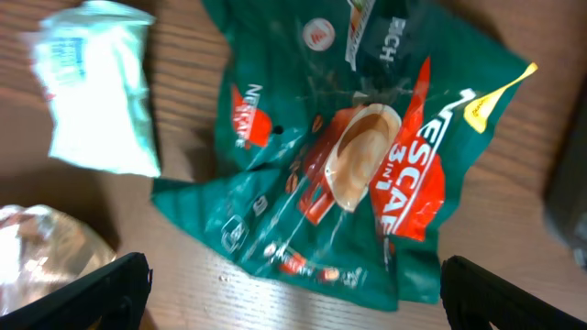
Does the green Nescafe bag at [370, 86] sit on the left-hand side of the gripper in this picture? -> no
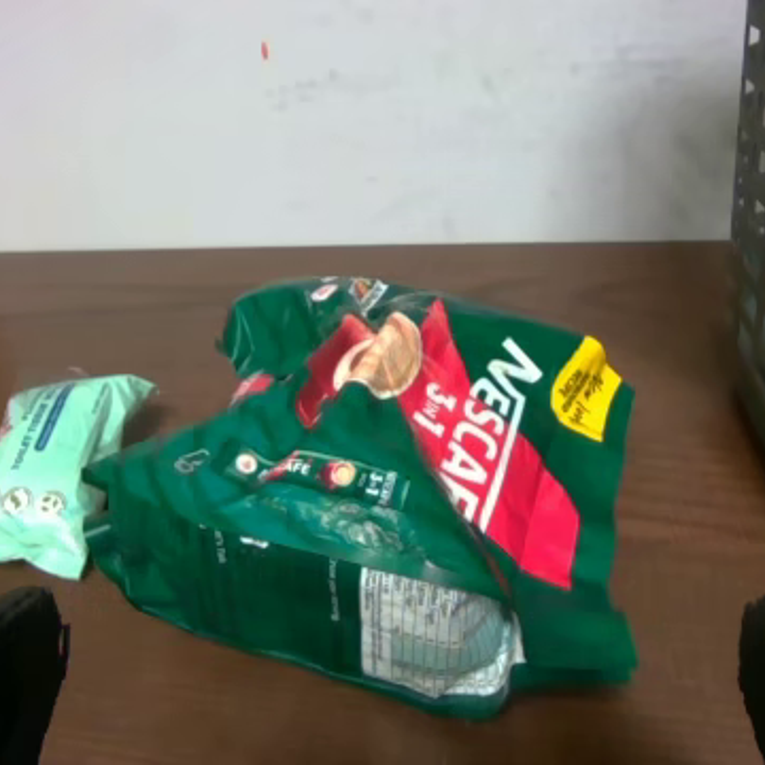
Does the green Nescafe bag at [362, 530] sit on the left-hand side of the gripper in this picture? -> yes
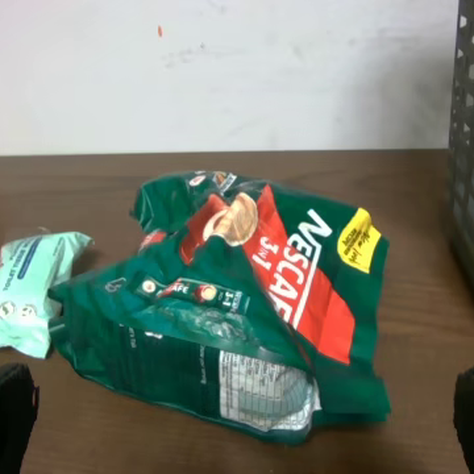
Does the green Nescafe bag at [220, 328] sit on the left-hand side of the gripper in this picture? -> yes
